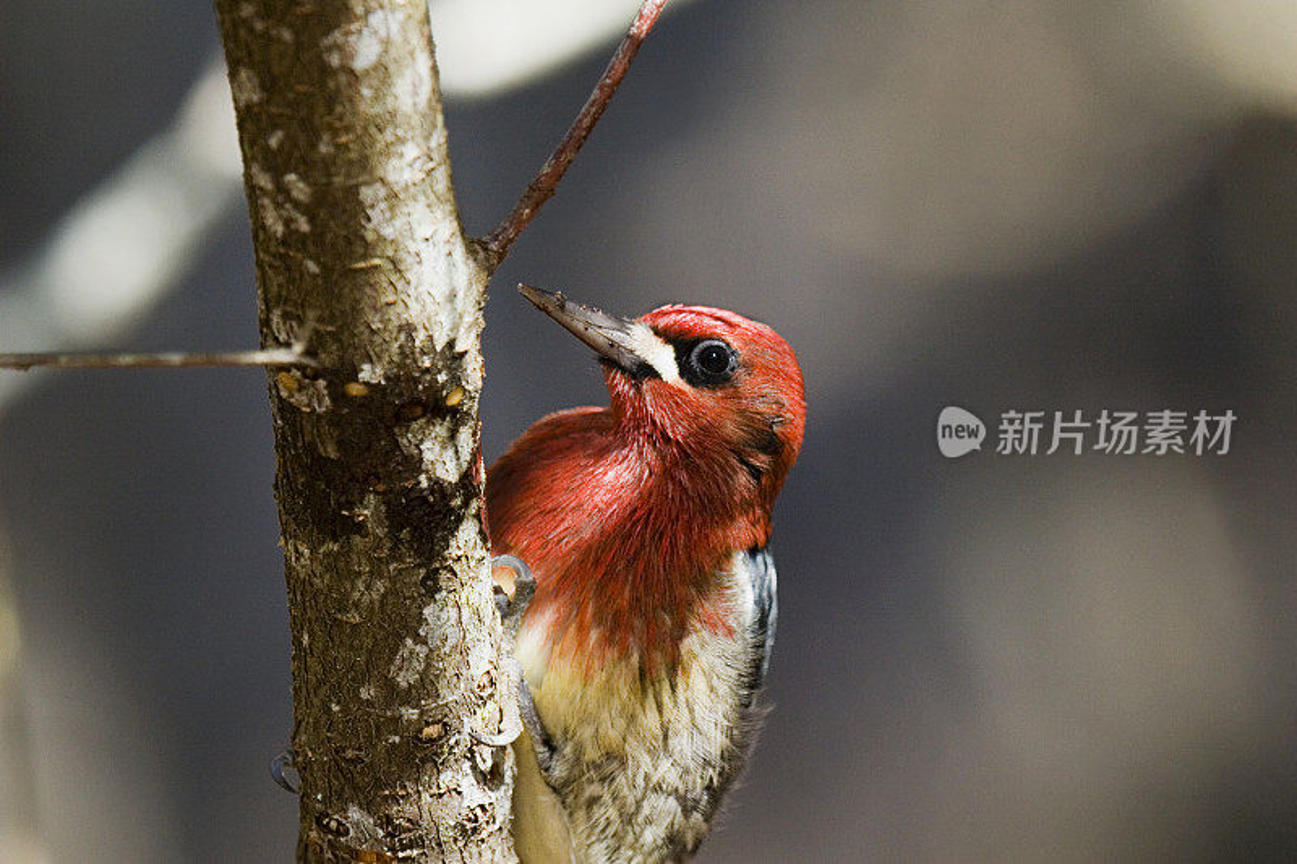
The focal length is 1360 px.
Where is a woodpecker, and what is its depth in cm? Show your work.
Pixel: (642, 577)
Edge pixels: (603, 859), (681, 310)
Apparent size = √((681 − 603)² + (859 − 310)²) = 555 px
Physical size ≈ 9.6 cm
Depth = focal length × physical size ÷ apparent size = 1360 × 9.6 ÷ 555 = 23.5 cm
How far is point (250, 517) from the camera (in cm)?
30.3
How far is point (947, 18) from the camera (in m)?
0.285
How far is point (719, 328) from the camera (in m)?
0.240
